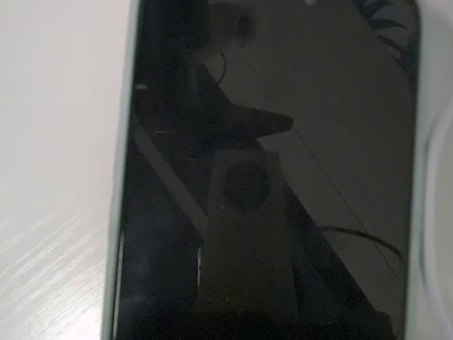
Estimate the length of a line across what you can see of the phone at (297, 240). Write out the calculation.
Physical size ≈ 7.0 cm
Edges: (111, 233), (410, 245)
Apparent size = √((410 - 111)² + (245 - 233)²) = 299 px
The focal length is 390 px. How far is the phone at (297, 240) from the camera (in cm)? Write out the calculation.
Distance = focal length · physical size / apparent size = 390 · 7.0 / 299 = 9.1 cm
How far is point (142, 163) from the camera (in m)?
0.091
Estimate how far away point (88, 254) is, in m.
0.136
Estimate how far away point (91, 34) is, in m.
0.146
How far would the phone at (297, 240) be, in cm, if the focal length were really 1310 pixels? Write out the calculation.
Distance = focal length · physical size / apparent size = 1310 · 7.0 / 299 = 30.7 cm
